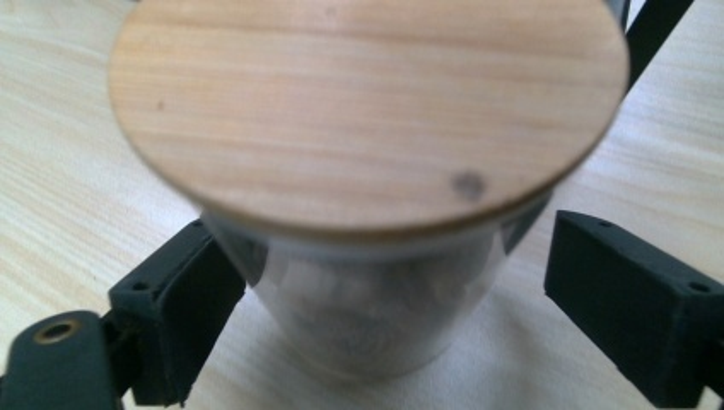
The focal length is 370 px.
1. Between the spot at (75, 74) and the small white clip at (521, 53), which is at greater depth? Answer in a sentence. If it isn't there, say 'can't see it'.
can't see it
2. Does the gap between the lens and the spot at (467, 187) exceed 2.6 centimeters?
Yes
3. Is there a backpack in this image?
No
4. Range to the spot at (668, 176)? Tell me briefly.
Close to 14.0 centimeters.
